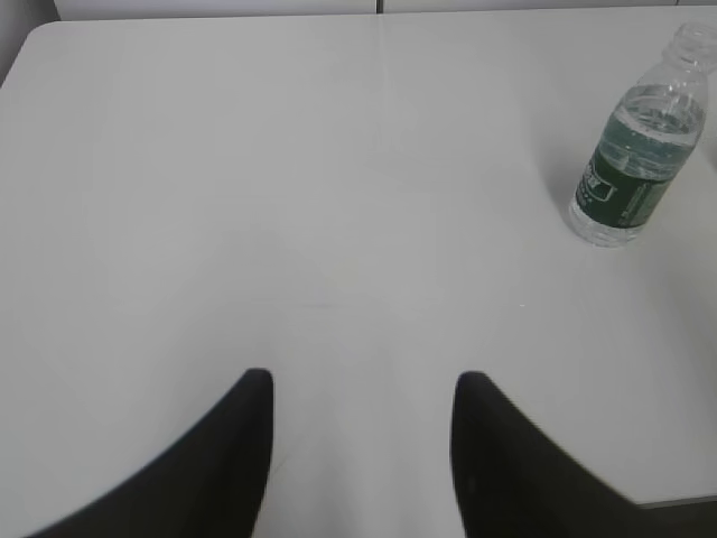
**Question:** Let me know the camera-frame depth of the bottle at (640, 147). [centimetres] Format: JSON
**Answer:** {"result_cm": 37.8}

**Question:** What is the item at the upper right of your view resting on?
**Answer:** The white tabletop

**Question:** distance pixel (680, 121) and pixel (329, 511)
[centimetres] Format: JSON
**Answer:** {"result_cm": 33.0}

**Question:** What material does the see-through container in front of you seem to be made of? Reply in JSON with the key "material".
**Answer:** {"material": "plastic"}

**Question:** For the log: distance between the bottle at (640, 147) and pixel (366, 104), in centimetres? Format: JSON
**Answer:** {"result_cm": 28.4}

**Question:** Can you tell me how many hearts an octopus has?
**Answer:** An octopus has three hearts.

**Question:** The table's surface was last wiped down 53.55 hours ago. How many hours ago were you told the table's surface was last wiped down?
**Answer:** The table's surface was last wiped down 53.55 hours ago.

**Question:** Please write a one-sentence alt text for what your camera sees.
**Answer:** A clear bottle with a green label stands on a plain white table, with two dark gripper fingers in the foreground.

